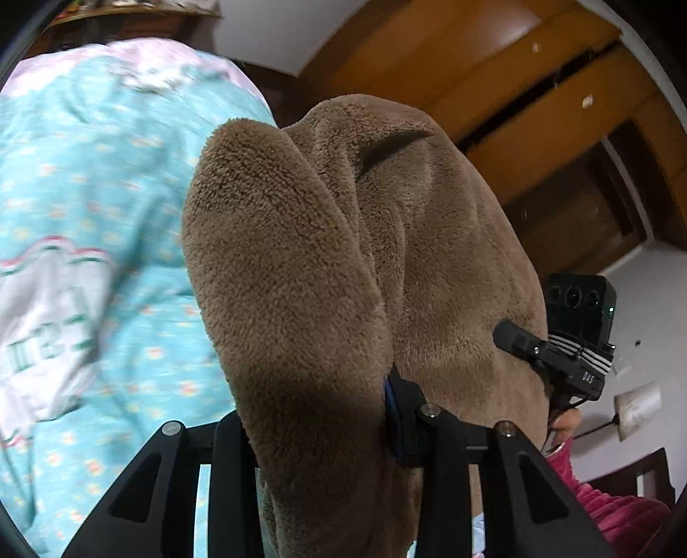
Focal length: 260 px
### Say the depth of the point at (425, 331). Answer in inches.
5.5

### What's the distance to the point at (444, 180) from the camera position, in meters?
0.144

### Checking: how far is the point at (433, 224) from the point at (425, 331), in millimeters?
63

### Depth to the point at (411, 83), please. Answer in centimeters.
127.9

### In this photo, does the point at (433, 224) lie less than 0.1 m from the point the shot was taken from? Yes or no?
No.

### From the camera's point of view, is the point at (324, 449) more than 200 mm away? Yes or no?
No.

